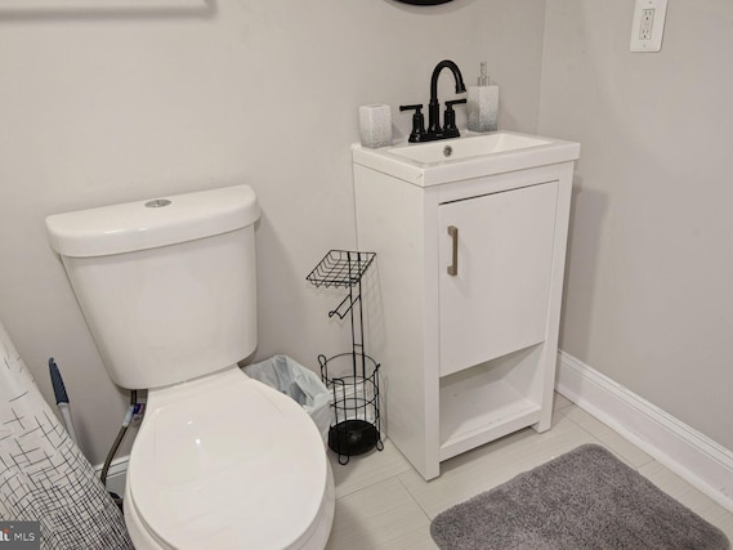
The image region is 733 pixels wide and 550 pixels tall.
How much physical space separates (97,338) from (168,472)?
41 cm

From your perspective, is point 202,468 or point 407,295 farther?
point 407,295

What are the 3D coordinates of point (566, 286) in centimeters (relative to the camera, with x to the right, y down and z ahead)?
(65, 4, 181)

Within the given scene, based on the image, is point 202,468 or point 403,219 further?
point 403,219

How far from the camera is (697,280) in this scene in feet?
4.59

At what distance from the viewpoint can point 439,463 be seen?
1586 millimetres

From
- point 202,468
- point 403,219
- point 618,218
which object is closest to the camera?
point 202,468

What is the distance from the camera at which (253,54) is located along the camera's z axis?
1.34 metres

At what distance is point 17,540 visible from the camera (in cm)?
118

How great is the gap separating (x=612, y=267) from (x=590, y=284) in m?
0.10

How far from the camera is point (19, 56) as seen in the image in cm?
115

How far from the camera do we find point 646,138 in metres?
1.45

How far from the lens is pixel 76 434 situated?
1468mm

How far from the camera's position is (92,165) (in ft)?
4.18

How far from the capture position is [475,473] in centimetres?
158

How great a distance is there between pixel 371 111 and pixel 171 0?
1.71 ft

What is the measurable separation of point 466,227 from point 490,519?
0.74 metres

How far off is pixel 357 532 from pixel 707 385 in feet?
3.17

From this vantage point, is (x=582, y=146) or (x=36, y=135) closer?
(x=36, y=135)

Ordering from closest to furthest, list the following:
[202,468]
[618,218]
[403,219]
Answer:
[202,468] → [403,219] → [618,218]

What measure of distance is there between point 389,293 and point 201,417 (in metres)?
0.58

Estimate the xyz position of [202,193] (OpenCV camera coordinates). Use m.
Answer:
(-0.39, -0.19, 1.33)

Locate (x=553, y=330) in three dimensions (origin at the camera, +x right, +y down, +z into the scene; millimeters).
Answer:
(532, 158, 1594)
